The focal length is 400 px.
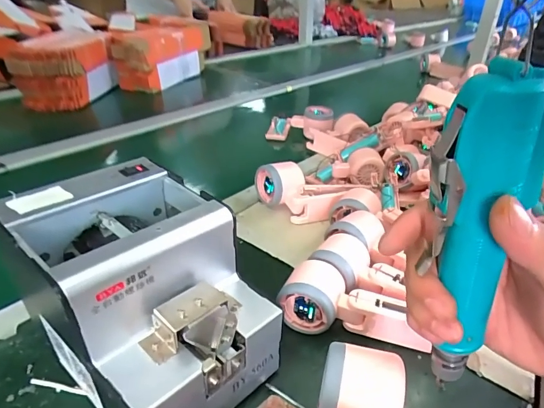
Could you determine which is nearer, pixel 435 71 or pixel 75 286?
pixel 75 286

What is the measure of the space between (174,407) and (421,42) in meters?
1.85

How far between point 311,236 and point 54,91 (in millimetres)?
617

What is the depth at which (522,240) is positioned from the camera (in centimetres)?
15.9

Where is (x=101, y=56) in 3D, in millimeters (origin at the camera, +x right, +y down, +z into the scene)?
(-354, -308, 919)

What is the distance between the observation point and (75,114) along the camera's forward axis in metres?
0.87

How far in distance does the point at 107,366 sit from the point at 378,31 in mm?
2032

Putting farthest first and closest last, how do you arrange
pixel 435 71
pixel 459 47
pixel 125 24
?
pixel 459 47 → pixel 435 71 → pixel 125 24

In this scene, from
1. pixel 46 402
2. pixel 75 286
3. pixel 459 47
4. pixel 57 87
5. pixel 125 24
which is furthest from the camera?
pixel 459 47

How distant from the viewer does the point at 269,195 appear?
0.56 meters

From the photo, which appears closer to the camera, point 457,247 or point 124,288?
point 457,247

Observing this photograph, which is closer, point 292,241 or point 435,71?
point 292,241

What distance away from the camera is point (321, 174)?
2.053 feet

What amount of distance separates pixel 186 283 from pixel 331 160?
0.42 metres

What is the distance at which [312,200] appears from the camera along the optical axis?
20.80 inches

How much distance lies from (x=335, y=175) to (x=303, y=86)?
0.57 m

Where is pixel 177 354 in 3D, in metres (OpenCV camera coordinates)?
(-0.062, 0.102, 0.269)

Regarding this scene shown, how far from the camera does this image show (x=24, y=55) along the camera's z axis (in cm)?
82.3

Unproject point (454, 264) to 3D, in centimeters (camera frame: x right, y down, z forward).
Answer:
(9.7, 3.2, 19.8)

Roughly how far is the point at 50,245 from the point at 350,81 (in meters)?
1.23

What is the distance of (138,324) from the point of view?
11.05 inches

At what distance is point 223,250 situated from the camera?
1.056 ft

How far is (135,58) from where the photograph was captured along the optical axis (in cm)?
93.2
